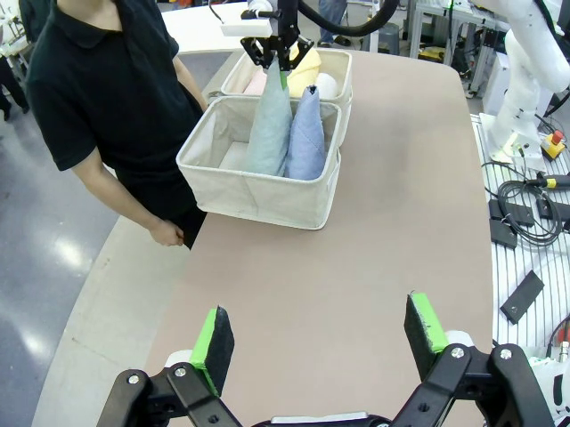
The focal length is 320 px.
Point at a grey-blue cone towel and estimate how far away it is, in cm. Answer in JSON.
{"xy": [307, 133], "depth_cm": 58.0}
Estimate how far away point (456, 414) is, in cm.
40.3
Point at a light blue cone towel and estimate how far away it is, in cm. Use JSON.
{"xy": [270, 129], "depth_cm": 58.4}
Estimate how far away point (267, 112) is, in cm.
56.6
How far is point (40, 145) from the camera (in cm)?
244.0
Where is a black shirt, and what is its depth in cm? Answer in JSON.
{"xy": [107, 80], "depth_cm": 54.0}
